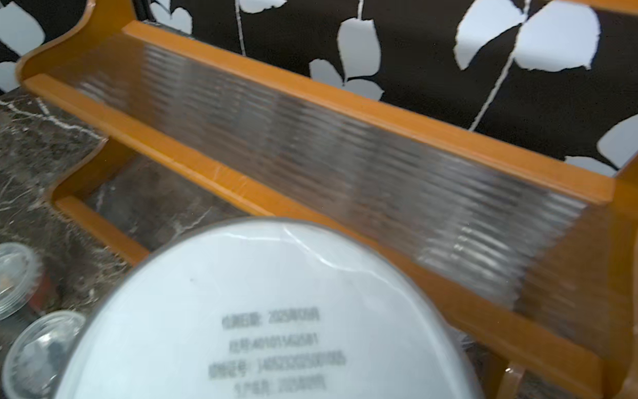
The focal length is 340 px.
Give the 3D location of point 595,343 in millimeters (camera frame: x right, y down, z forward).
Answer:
(131, 64, 197)

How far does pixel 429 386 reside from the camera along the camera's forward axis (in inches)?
2.88

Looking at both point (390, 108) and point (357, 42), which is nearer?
point (390, 108)

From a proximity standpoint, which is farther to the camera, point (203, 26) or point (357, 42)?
point (203, 26)

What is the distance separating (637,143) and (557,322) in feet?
1.196

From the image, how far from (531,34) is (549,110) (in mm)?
93

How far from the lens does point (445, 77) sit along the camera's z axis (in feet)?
1.692

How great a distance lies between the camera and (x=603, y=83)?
43.7 cm

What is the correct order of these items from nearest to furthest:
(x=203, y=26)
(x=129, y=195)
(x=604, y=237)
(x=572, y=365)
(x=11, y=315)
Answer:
(x=572, y=365)
(x=604, y=237)
(x=11, y=315)
(x=129, y=195)
(x=203, y=26)

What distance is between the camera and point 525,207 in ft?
0.820

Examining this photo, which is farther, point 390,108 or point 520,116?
point 520,116

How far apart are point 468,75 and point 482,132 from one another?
8.4 centimetres

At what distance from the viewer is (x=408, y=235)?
0.227 m

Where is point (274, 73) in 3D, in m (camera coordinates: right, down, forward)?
(-0.044, -0.111, 0.319)

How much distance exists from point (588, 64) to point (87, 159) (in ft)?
1.945

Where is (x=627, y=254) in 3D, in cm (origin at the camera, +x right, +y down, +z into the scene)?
(15.6, 2.5, 21.1)

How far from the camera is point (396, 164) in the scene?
263mm

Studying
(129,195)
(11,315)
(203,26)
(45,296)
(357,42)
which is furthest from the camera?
(203,26)

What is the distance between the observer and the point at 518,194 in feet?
0.839

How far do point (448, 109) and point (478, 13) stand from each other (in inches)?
5.04

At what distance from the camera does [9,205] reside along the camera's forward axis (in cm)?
38.8

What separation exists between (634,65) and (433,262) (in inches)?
14.24

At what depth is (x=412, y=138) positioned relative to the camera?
0.279 m
